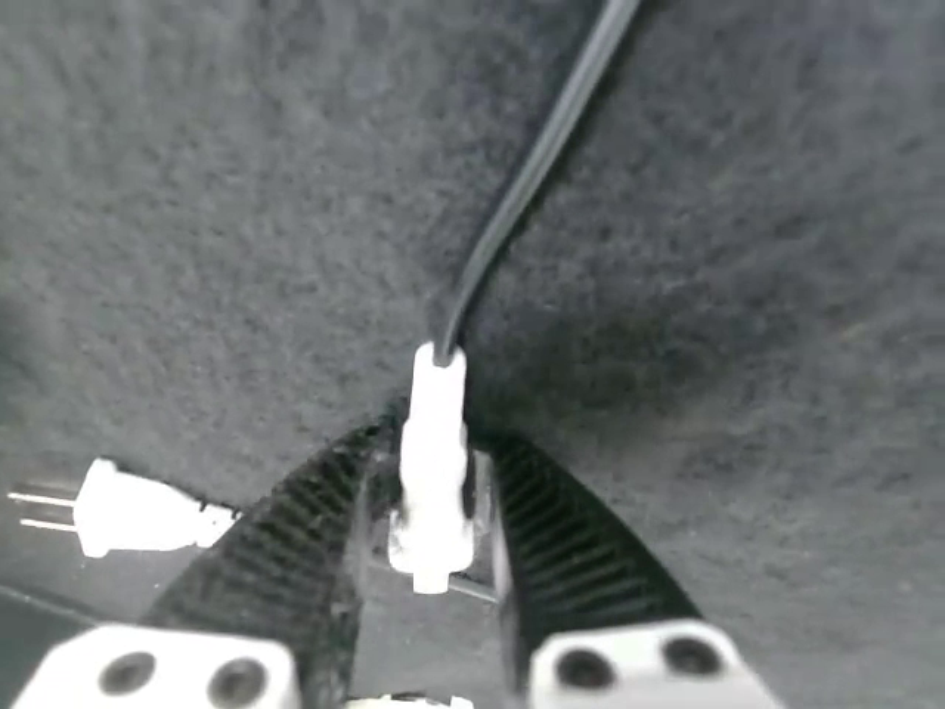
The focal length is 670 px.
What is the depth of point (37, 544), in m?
0.208
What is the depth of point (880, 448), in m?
0.109
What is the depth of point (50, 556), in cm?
21.6
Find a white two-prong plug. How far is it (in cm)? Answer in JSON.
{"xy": [437, 395], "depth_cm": 11.0}
